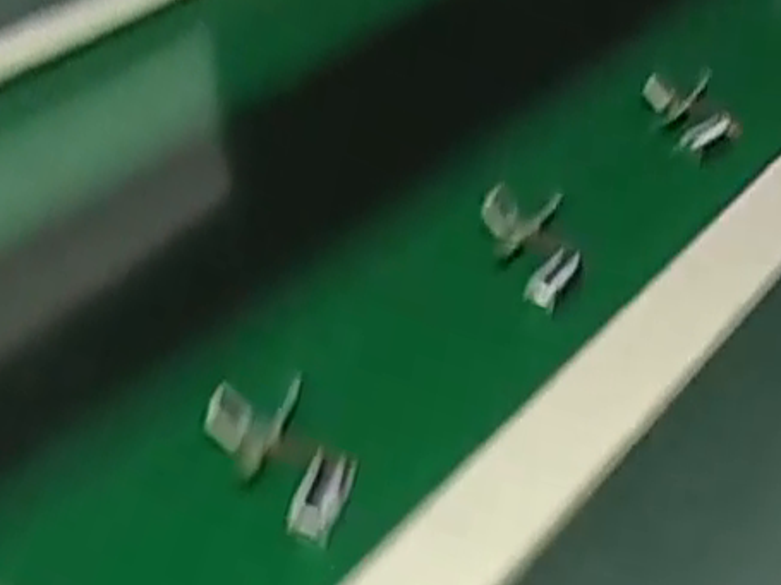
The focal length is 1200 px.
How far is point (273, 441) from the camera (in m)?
0.422
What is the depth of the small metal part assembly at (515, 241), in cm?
53.7
